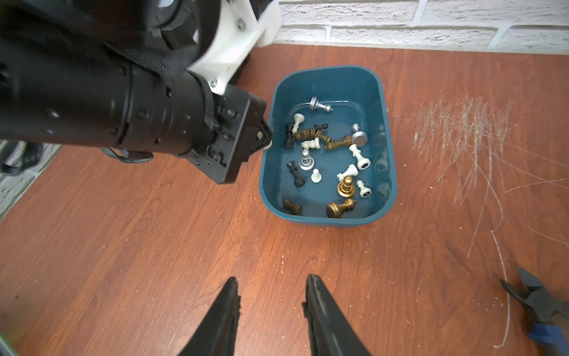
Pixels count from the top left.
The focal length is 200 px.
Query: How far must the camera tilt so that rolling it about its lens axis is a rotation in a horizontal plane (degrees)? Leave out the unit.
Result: 29
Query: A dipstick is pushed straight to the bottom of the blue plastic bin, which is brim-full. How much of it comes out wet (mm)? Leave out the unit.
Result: 62
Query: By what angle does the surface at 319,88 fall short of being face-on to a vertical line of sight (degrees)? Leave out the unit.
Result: 83
